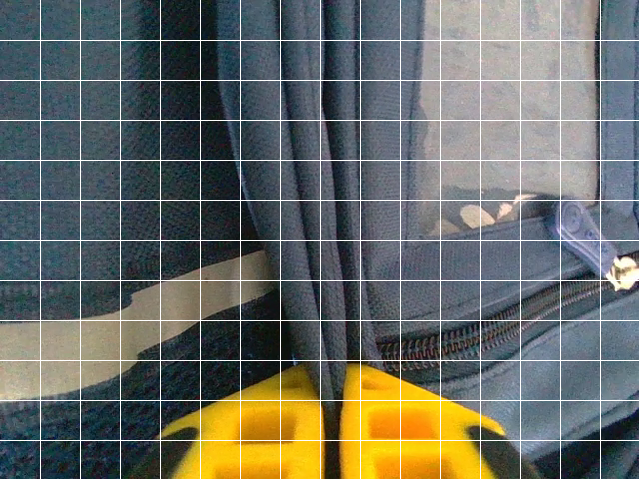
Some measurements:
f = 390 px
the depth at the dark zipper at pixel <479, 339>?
About 11.4cm

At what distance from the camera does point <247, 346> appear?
About 9.6cm

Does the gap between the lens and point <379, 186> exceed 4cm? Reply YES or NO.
YES

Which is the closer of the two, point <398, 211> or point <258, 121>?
Point <258, 121>

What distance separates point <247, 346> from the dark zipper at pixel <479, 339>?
About 6.7cm

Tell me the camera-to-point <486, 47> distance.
About 13.2cm

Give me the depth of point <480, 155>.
About 13.1cm

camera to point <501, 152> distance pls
About 13.4cm

